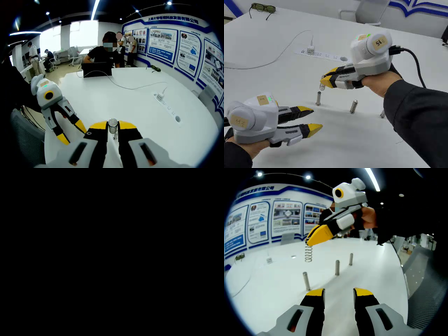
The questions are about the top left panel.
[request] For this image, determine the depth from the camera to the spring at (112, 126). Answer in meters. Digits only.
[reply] 0.11
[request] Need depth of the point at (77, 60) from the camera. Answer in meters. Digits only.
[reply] 2.02
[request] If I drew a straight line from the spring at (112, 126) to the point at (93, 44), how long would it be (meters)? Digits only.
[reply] 4.66
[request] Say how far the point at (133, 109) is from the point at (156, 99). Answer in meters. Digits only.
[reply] 0.17
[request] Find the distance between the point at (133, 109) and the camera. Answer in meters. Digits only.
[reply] 0.31
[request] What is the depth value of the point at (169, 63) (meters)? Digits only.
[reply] 1.61
